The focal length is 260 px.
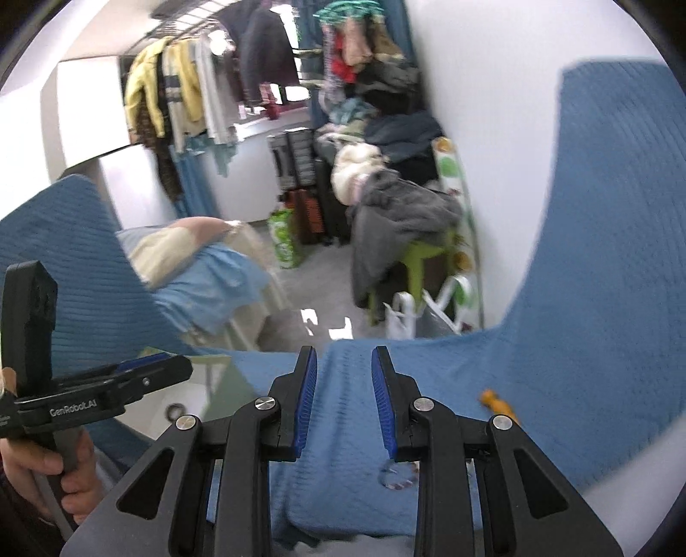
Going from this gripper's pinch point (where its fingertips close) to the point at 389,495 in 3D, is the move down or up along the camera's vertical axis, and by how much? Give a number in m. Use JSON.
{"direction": "down", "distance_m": 0.240}

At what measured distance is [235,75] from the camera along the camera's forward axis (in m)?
1.172

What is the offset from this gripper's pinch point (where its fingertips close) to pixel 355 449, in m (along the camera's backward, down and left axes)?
(-0.199, 0.200, -0.021)

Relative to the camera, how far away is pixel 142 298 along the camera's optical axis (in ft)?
1.497

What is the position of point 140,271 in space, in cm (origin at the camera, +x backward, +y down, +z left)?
(-51.4, -3.5, 49.3)

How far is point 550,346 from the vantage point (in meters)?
0.281

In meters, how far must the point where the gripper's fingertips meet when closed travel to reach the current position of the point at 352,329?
1.021

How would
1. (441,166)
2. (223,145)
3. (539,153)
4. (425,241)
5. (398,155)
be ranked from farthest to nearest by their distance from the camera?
1. (223,145)
2. (398,155)
3. (441,166)
4. (425,241)
5. (539,153)

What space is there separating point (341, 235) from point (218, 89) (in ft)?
3.999

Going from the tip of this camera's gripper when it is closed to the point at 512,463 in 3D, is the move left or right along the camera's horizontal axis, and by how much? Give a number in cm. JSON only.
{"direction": "right", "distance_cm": 4.4}

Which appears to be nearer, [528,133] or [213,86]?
[528,133]

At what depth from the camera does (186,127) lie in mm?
1130

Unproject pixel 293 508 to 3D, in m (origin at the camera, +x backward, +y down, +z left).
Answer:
(-0.255, 0.300, 0.063)

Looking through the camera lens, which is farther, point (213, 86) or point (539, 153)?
point (213, 86)

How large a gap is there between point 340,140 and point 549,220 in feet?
4.452

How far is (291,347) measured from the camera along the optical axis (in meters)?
1.107

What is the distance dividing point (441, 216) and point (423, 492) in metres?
0.735

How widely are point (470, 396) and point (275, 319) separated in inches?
41.56

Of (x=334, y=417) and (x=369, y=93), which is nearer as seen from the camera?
(x=334, y=417)

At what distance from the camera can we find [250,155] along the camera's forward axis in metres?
2.072

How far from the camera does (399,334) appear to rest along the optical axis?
71.3 centimetres

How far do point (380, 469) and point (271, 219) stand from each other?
56.41 inches

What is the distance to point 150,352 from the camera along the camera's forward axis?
0.427 m

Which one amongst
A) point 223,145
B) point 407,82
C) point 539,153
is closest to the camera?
point 539,153

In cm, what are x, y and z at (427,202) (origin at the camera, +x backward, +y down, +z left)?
(-74.8, -25.8, -26.7)

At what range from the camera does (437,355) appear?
1.469 feet

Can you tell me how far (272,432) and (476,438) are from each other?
61 mm
